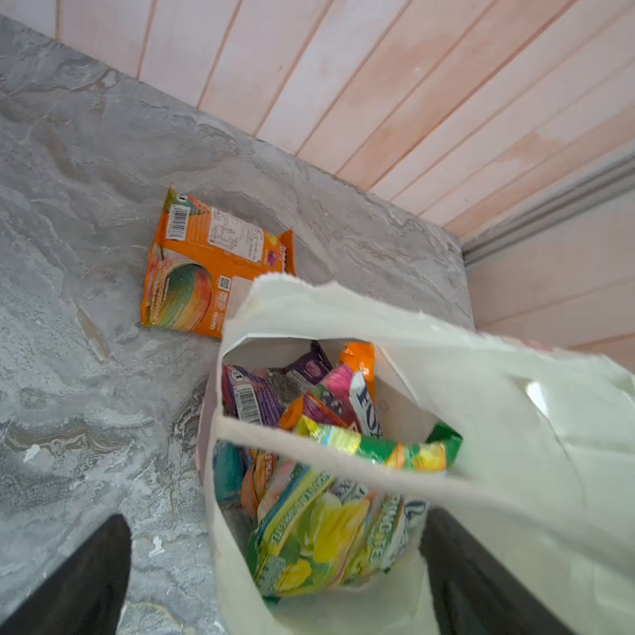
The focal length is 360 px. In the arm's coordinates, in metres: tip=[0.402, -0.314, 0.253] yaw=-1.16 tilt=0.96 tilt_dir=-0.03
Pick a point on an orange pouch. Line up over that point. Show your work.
Orange pouch: pixel (210, 252)
Where the gripper would land: (124, 488)
Gap right in the image ~ 0.042 m
Gap up in the image ~ 0.193 m
Image right, in the arm's axes = (cos(yaw), sin(yaw)) = (cos(-1.16), sin(-1.16)) = (0.399, -0.917)
Image up, in the arm's axes = (-sin(yaw), cos(yaw)) = (0.917, 0.399)
Move = gap right * image right + gap up * image up = 0.042 * (0.399, -0.917) + 0.193 * (0.917, 0.399) = (0.194, 0.038) m
Target = tip + move = (0.402, -0.314) + (0.194, 0.038) = (0.596, -0.276) m
Distance to move = sqrt(0.194**2 + 0.038**2) = 0.198 m
Already lined up (within 0.02 m)? 0.198 >= 0.02, so no
